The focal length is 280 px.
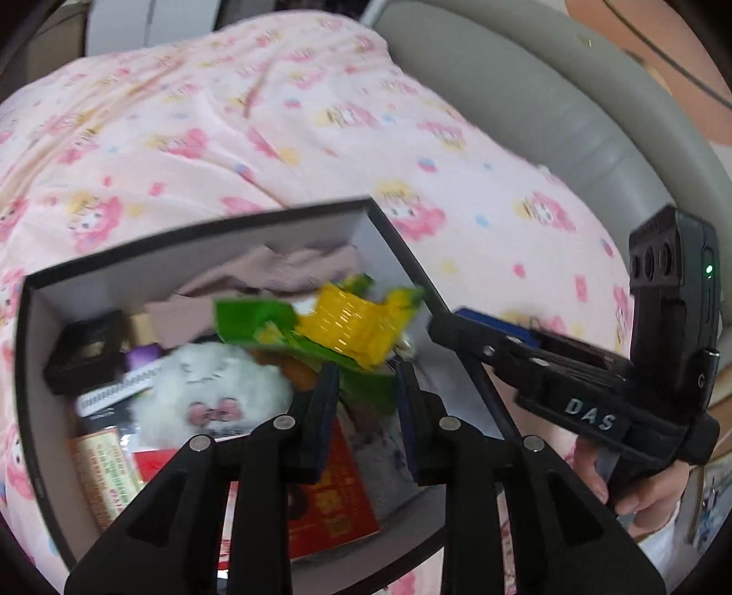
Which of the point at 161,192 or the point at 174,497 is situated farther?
the point at 161,192

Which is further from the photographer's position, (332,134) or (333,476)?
(332,134)

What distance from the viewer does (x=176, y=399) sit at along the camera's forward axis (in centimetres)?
12.6

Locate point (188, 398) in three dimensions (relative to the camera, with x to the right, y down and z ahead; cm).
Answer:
(-9.9, 5.6, 12.9)

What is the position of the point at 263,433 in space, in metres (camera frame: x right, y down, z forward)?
(-0.029, 0.039, 0.072)

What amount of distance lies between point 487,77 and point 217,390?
2.709 ft

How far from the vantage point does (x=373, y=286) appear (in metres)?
0.244

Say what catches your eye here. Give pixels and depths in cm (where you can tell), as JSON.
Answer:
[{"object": "crinkly green-and-yellow foil snack packet", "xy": [320, 327], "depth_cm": 16.4}, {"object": "black-rimmed cardboard box", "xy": [28, 330]}]

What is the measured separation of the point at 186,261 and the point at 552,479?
238 millimetres

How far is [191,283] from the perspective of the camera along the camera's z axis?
188mm

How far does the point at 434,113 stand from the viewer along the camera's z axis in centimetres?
44.4

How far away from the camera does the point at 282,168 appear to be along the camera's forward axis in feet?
0.974

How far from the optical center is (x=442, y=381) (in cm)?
20.6

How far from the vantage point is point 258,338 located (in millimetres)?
154

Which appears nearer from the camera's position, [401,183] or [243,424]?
[243,424]

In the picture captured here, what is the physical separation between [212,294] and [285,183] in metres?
0.163

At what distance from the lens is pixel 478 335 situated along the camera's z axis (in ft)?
0.436

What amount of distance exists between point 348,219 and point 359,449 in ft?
0.594
